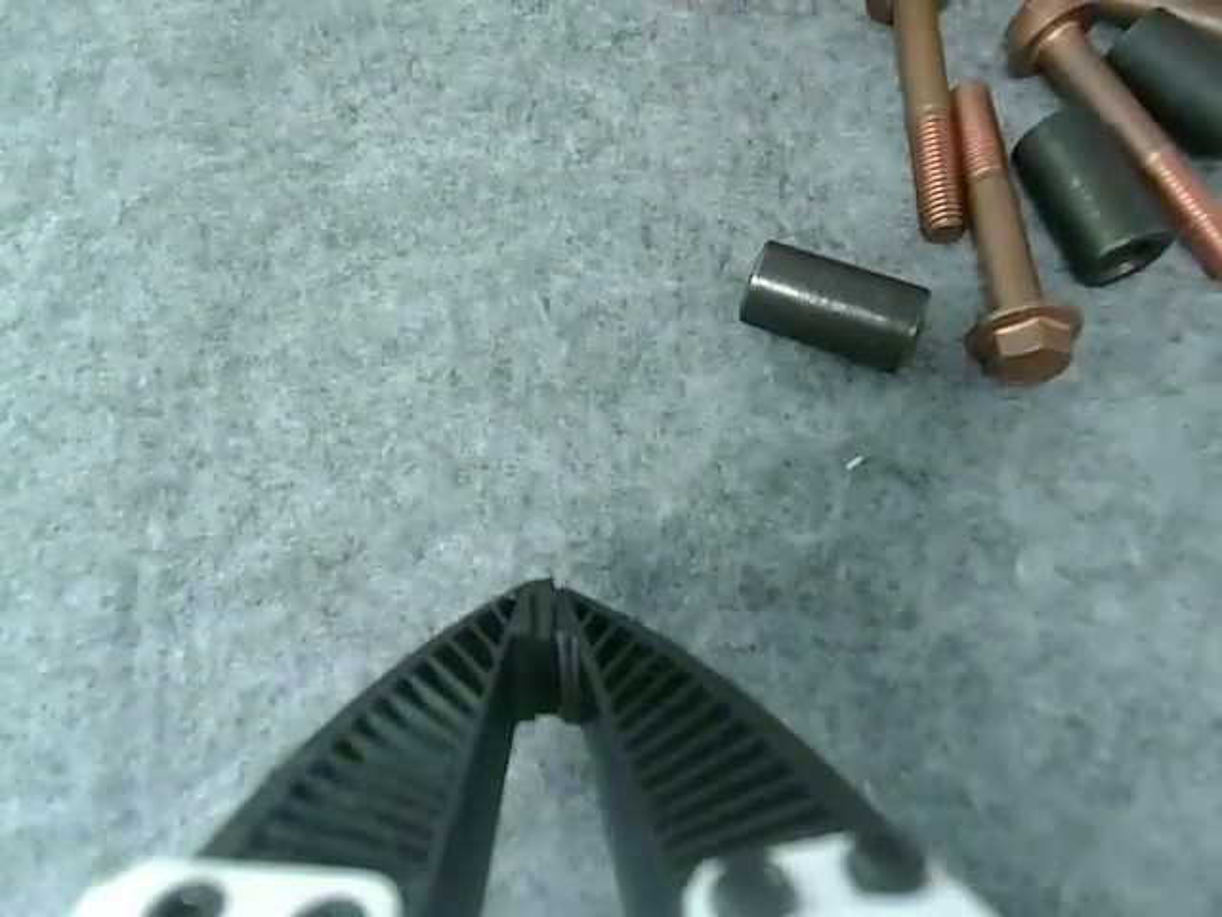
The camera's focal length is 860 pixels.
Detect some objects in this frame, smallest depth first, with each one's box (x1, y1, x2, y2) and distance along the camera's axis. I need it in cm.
copper bolt: [953, 80, 1083, 384]; 16.5 cm
black metal cylinder: [739, 241, 930, 371]; 16.9 cm
black metal cylinder: [1012, 107, 1174, 287]; 17.2 cm
black metal cylinder: [1107, 8, 1222, 157]; 18.4 cm
copper bolt: [1006, 0, 1222, 281]; 19.3 cm
copper bolt: [865, 0, 966, 243]; 19.8 cm

